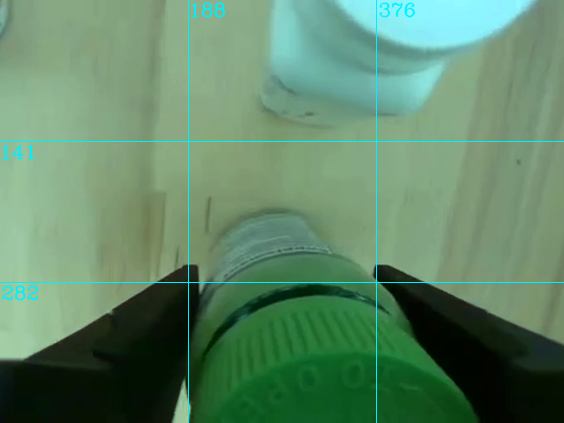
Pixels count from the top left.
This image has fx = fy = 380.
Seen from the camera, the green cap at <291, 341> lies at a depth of 57 millimeters.
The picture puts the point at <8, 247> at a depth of 132 millimeters.
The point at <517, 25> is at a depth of 140 millimeters.
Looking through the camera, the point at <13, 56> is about 122 millimeters away.
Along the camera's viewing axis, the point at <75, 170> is 131 millimeters out.
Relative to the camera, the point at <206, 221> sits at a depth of 139 millimeters.
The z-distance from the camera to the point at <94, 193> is 133 millimeters.
